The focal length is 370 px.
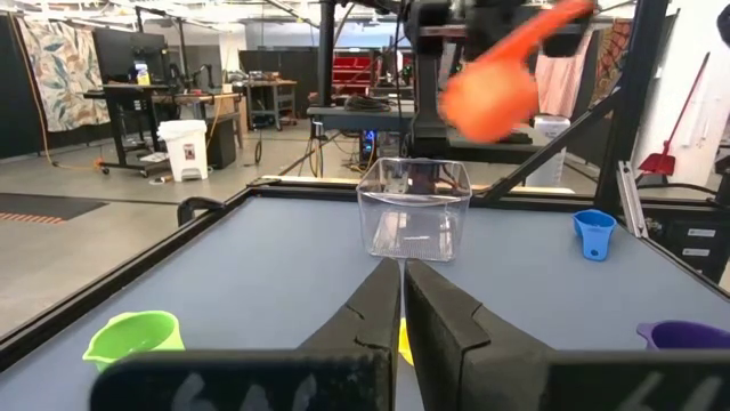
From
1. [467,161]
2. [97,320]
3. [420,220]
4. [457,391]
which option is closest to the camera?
[457,391]

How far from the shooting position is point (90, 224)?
2.664m

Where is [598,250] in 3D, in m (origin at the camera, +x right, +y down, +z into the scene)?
(0.342, 0.063, 0.545)

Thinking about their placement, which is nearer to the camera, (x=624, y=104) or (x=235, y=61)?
(x=624, y=104)

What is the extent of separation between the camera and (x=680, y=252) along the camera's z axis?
72.4 centimetres

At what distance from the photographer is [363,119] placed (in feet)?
3.817

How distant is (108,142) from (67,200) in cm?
231.4

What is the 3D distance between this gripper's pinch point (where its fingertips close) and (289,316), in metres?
0.338

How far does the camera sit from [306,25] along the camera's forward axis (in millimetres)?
4597

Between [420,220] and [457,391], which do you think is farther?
[420,220]

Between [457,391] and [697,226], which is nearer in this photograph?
[457,391]

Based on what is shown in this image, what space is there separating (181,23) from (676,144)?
18.034ft

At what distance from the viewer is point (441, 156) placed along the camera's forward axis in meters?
0.725

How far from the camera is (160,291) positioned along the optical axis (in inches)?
17.70

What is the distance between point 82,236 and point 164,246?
100.15 inches

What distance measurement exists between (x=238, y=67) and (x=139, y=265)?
16.284ft

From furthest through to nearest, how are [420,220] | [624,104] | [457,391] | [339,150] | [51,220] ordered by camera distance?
[339,150] → [51,220] → [624,104] → [420,220] → [457,391]

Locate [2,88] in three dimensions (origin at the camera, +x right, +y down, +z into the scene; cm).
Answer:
(-393.3, -128.9, 393.9)

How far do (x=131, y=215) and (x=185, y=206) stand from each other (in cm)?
265.8

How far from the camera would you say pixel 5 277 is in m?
1.971

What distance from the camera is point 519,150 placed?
3.478 feet

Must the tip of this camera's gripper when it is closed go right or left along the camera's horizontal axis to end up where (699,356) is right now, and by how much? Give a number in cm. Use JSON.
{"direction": "right", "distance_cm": 2.2}

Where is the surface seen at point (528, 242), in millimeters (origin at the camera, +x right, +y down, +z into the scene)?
(261, 56, 600)

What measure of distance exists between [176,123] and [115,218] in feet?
4.034

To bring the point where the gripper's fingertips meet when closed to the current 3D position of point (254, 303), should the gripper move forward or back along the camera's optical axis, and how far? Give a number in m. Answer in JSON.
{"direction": "forward", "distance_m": 0.329}

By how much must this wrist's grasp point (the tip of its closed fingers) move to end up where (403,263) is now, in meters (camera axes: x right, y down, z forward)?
(0.040, 0.060, 0.424)

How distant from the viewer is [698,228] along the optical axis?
707mm
